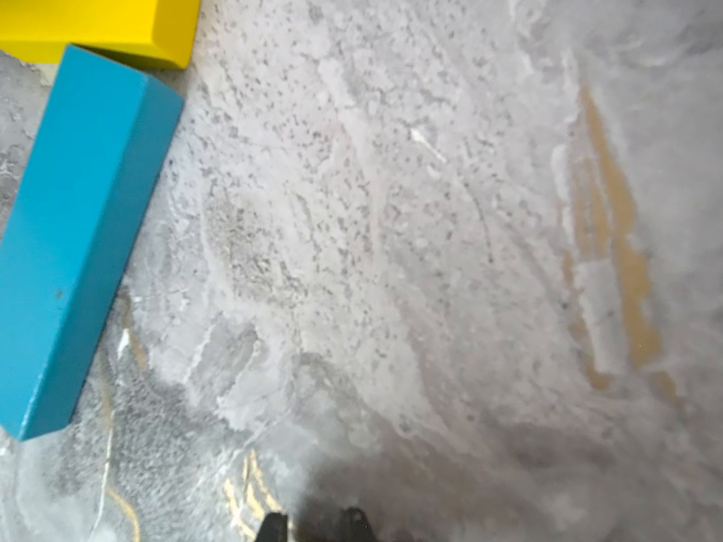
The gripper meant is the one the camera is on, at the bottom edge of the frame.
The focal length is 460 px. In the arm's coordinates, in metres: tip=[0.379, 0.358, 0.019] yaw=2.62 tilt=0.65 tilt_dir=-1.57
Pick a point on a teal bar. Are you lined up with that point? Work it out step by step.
Teal bar: at (68, 242)
Where the gripper would land if lowered vertically: (329, 529)
Offset right in the image: about -0.059 m
Offset up in the image: about 0.059 m
Image right, in the arm's axes = (cos(yaw), sin(yaw)) = (cos(2.62), sin(2.62)) = (-0.867, 0.498)
Image up, in the arm's axes = (-sin(yaw), cos(yaw)) = (-0.498, -0.867)
Move = offset right * image right + offset up * image up = -0.059 * (-0.867, 0.498) + 0.059 * (-0.498, -0.867) = (0.022, -0.081) m
Goal = tip + move = (0.379, 0.358) + (0.022, -0.081) = (0.401, 0.277) m
Distance to move = sqrt(0.022^2 + (-0.081)^2) = 0.084 m
Lined up (within 0.02 m)? 0.084 >= 0.02, so no
